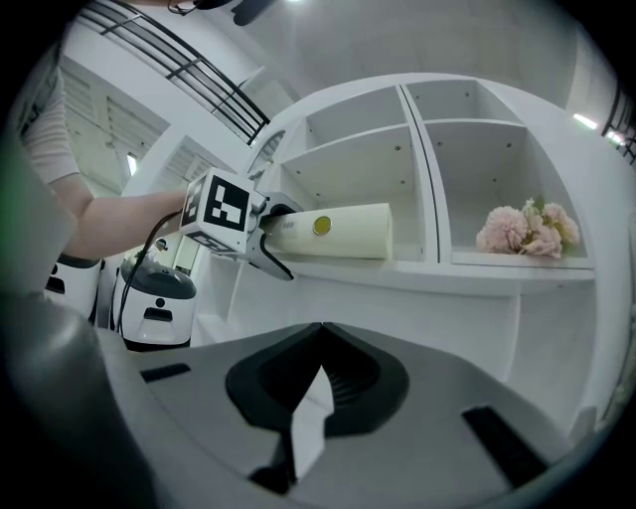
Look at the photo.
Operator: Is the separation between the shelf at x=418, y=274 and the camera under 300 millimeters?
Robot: Yes.
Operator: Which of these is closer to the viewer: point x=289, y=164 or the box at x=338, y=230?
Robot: The box at x=338, y=230.
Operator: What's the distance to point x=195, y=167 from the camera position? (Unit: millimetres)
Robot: Around 1774 millimeters.
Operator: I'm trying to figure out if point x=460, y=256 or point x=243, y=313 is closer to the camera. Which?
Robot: Point x=460, y=256.
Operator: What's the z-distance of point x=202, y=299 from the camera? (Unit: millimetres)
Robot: Around 480 millimeters.
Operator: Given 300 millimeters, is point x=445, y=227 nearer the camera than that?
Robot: Yes.
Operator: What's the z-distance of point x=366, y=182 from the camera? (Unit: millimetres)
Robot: Around 455 millimeters.
